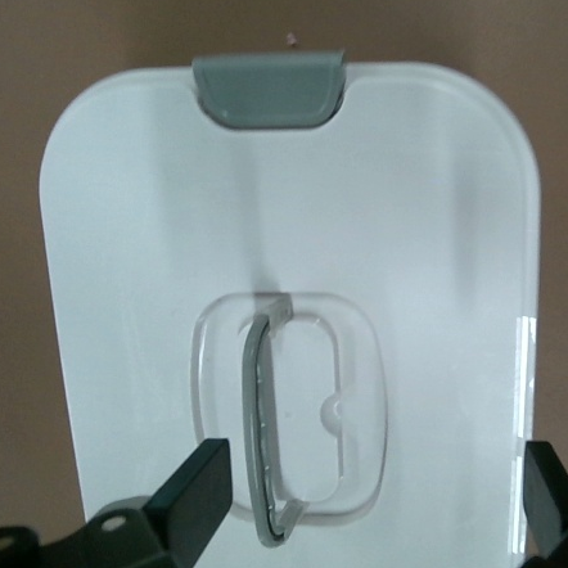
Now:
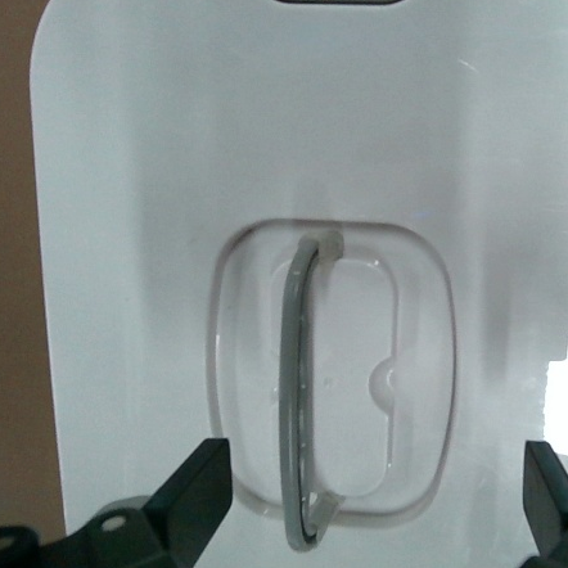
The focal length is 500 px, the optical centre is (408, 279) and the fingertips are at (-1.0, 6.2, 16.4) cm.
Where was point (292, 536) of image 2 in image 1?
[262, 535]
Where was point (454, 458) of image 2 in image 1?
[390, 469]
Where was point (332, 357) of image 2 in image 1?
[289, 396]
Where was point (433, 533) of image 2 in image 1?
[380, 529]
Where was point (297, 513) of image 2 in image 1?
[264, 518]
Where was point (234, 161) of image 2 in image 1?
[203, 251]
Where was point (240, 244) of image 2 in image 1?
[212, 313]
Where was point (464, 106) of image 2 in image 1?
[377, 201]
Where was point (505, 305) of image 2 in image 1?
[420, 349]
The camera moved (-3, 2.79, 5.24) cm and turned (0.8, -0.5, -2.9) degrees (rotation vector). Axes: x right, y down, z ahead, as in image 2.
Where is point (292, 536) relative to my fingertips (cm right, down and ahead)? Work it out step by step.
Same point in image 1: (262, 535)
Lens distortion: small
With the camera's turn undone = (262, 535) rotated by (-0.8, 0.5, 2.9) degrees = (253, 536)
Parallax in x = 253 - 292 = -39 px
Pixels from centre = 253 - 408 = -155 px
Depth = (focal length · move right - pixels from centre · move ahead) / parallax = (500 · (-3) - (-155) · 5.24) / (-39) = (-1500 - (-812.2)) / (-39) = -687.8 / (-39) = 17.6 cm
Right of the camera ≈ -4.1 cm
Down from the camera ≈ 9.2 cm
From the fingertips = (right, down, depth) - fingertips = (-4.1, 9.2, 17.6) - (-1.0, 6.2, 16.4) = (-3.1, 3.0, 1.2) cm
Between the fingers? no
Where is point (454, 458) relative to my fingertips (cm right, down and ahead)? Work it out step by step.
Same point in image 1: (390, 469)
Lens distortion: small
With the camera's turn undone = (390, 469) rotated by (-0.8, 0.5, 2.9) degrees = (384, 476)
Parallax in x = 384 - 454 = -70 px
Pixels from centre = 384 - 408 = -24 px
Depth = (focal length · move right - pixels from centre · move ahead) / parallax = (500 · (-3) - (-24) · 5.24) / (-70) = (-1500 - (-125.76)) / (-70) = -1374.24 / (-70) = 19.6 cm
Right of the camera = (x - centre x) · depth / focal length = (454 - 408) · 19.6 / 500 = 1.8 cm
Down from the camera = (y - centre y) · depth / focal length = (458 - 279) · 19.6 / 500 = 7.0 cm
From the fingertips = (right, down, depth) - fingertips = (1.8, 7.0, 19.6) - (-1.0, 6.2, 16.4) = (2.8, 0.8, 3.2) cm
Between the fingers? no
